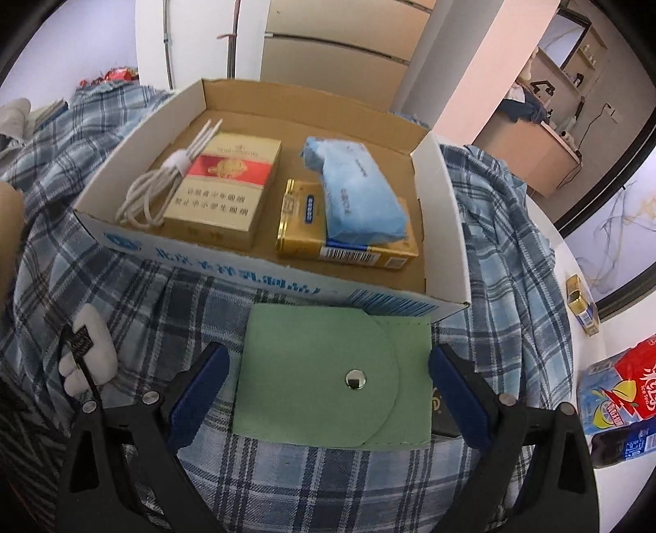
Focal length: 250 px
d(the point at [427, 458], the point at [398, 351]) (cm): 7.8
deeper of the point at [507, 334] and the point at [398, 351]: point at [507, 334]
dist the point at [299, 362] to the point at [194, 112] (cm): 24.4
